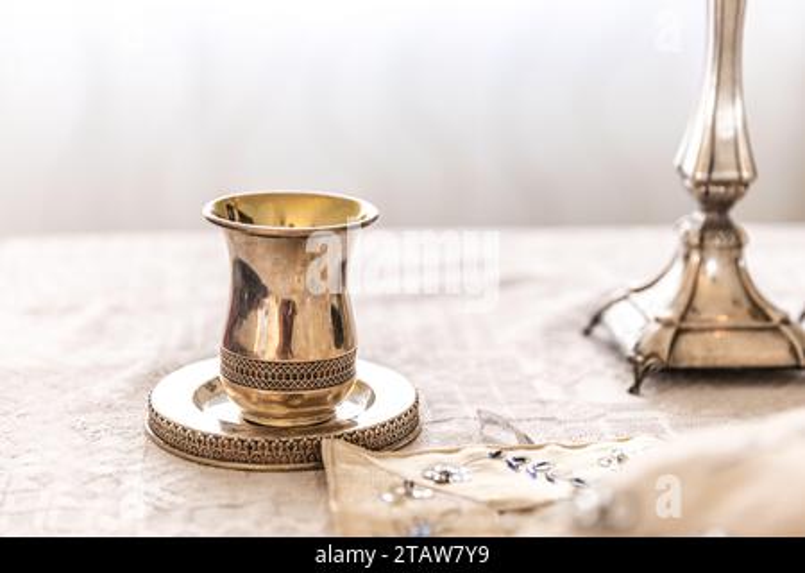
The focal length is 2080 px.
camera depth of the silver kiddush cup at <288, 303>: 79.2cm.
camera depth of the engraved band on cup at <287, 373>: 79.5cm.
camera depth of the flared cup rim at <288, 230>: 77.4cm.
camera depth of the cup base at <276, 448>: 78.3cm.
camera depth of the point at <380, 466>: 77.2cm.
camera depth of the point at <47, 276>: 105.9cm.
